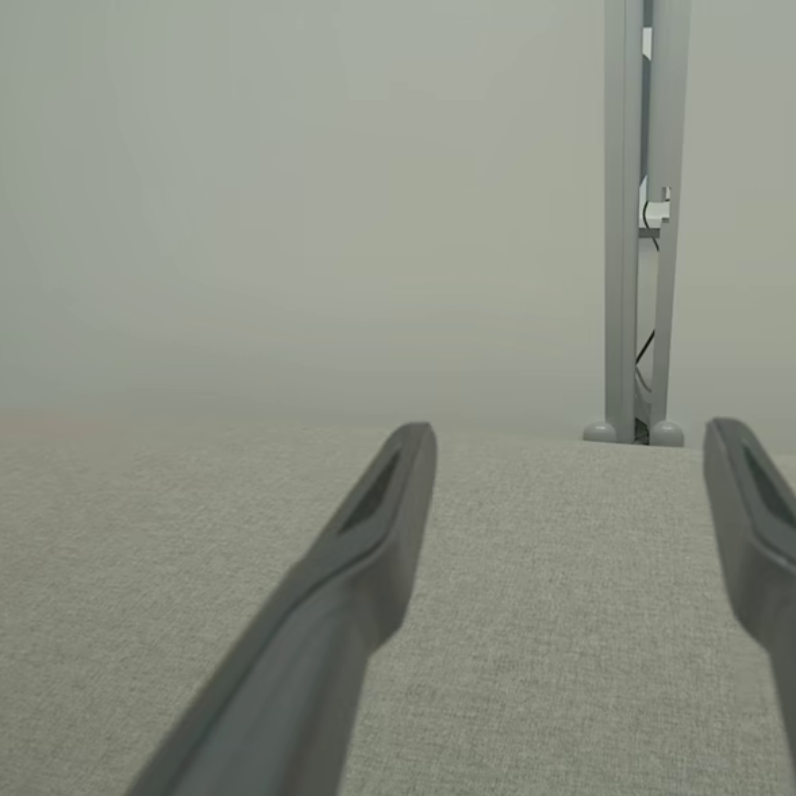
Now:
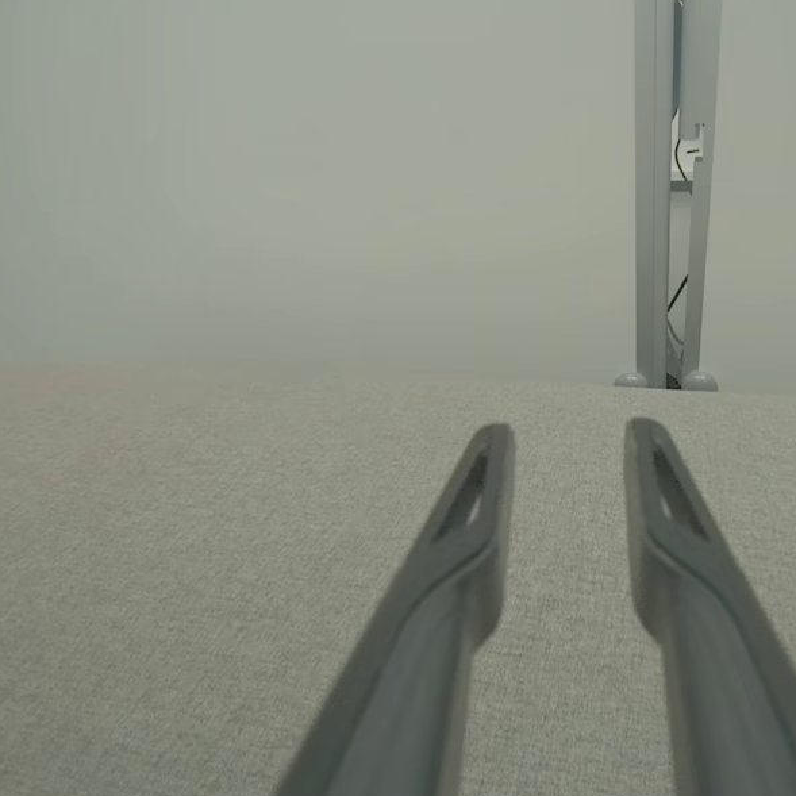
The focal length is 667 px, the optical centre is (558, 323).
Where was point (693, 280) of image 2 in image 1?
[661, 333]
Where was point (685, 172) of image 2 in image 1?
[653, 228]
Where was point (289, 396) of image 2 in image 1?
[258, 448]
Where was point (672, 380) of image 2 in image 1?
[642, 428]
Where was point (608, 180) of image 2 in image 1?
[579, 235]
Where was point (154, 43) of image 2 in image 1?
[137, 93]
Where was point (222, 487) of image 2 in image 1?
[187, 542]
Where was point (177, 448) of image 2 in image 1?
[144, 501]
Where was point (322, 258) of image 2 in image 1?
[296, 304]
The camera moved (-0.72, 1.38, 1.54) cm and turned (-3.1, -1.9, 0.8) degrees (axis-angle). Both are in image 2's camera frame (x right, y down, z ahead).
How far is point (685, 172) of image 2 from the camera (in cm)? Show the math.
Same point in image 1: (653, 228)
Lens distortion: small
Corrected for the turn = (653, 228) rotated by (3.1, 1.9, -0.8) degrees = (675, 189)
Disparity in y = 189 - 172 = 17 px
Pixels from centre = 189 - 323 = -134 px
Depth = (focal length × move down - pixels from centre × move ahead) / disparity = (667 × 1.38 - (-134) × 1.54) / 17 = (920.46 - (-206.36)) / 17 = 1126.82 / 17 = 66.3 cm
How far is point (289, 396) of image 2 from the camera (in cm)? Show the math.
Same point in image 1: (258, 448)
Lens distortion: small
Corrected for the turn = (258, 448) rotated by (3.1, 1.9, -0.8) degrees = (288, 413)
Disparity in y = 413 - 396 = 17 px
Pixels from centre = 413 - 323 = 90 px
Depth = (focal length × move down - pixels from centre × move ahead) / disparity = (667 × 1.38 - 90 × 1.54) / 17 = (920.46 - 138.6) / 17 = 781.86 / 17 = 46.0 cm
